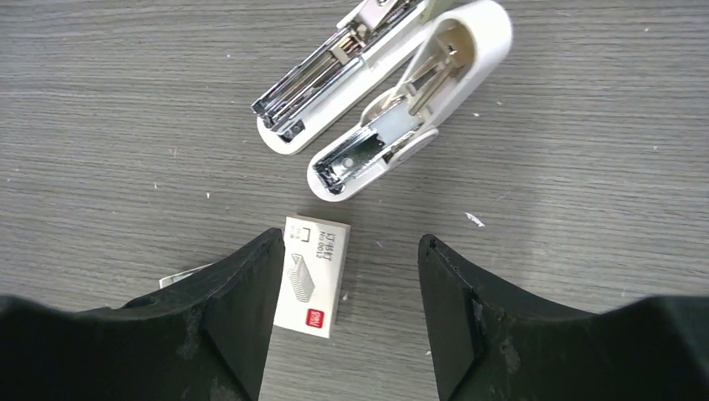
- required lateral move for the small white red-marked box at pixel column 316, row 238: left
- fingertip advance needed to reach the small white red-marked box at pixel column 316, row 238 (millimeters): 15
